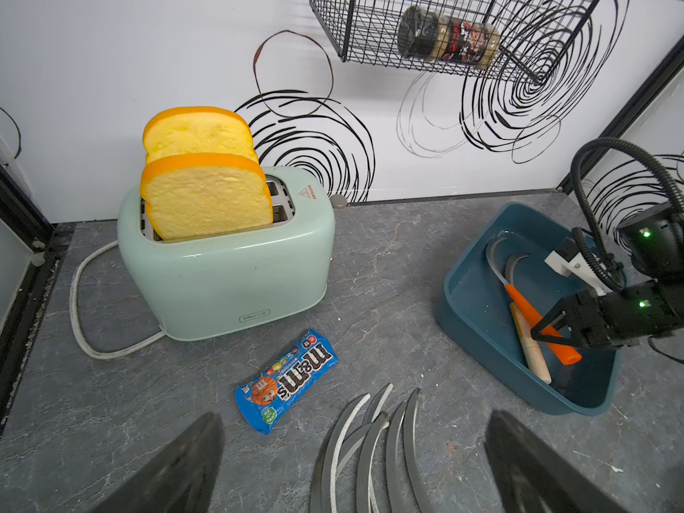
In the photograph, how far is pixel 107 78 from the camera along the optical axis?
393 millimetres

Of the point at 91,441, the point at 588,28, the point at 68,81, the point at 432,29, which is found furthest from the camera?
the point at 588,28

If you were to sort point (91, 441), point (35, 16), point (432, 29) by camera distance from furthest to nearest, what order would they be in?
1. point (35, 16)
2. point (91, 441)
3. point (432, 29)

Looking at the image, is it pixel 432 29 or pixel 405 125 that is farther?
pixel 405 125

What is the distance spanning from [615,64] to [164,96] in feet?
2.768

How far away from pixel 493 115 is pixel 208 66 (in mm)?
534

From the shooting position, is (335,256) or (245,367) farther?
(335,256)

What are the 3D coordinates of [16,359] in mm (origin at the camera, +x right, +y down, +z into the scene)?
(-396, 118, 366)

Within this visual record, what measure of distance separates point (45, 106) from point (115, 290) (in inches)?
9.56

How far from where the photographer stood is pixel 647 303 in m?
0.314

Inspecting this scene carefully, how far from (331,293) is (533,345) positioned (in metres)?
0.322

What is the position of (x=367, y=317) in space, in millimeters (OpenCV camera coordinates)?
(41, 90, 448)

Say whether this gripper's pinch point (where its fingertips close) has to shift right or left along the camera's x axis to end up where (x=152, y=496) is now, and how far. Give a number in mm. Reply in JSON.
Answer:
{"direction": "left", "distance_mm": 46}

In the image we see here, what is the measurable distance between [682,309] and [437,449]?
30.6 centimetres

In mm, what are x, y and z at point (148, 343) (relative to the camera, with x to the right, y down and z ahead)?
(-246, 104, 376)

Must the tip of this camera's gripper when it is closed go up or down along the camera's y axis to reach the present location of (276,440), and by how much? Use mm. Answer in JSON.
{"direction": "down", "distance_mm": 148}

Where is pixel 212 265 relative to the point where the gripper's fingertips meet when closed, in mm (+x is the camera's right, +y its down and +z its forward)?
(-132, -43, 196)

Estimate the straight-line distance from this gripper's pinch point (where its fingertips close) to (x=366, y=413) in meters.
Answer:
0.304

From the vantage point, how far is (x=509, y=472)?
0.079 metres

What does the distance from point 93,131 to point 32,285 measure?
23.8cm

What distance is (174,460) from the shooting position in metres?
0.073

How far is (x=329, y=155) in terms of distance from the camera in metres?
0.556

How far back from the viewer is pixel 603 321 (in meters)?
0.334

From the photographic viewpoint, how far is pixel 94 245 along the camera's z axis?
1.496ft

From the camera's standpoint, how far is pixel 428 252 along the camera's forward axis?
1.826ft

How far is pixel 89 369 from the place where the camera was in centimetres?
35.3

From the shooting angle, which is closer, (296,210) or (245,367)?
(296,210)
